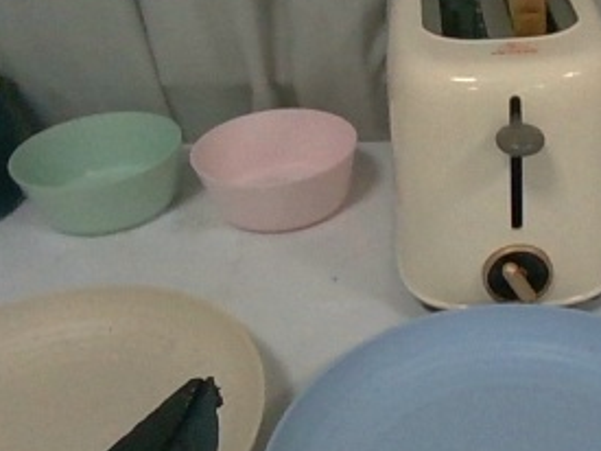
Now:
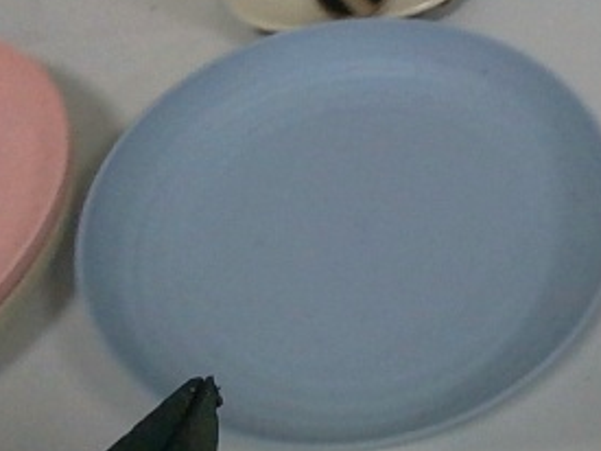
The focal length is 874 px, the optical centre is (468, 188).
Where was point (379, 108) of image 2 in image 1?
[533, 387]
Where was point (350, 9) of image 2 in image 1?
[516, 294]
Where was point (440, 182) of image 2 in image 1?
out of view
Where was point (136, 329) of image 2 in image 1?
out of view
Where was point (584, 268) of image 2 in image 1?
out of view
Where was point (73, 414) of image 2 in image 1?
out of view
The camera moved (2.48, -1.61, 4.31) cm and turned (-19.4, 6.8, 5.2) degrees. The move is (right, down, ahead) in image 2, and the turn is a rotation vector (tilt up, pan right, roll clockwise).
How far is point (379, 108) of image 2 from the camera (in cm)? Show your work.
In image 1: (533, 387)
Lens distortion: small
Corrected for the turn = (533, 387) rotated by (19.4, -6.8, -5.2) degrees = (432, 85)
Shift in x = 432 - 379 = 53 px
Pixels from centre = 432 - 468 = -36 px
Depth = (focal length * move right - pixels from centre * move ahead) / shift = (874 * 2.48 - (-36) * 4.31) / 53 = (2167.52 - (-155.16)) / 53 = 2322.68 / 53 = 43.8 cm
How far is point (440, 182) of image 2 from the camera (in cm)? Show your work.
In image 1: out of view, so can't triangulate
Depth: about 40.2 cm
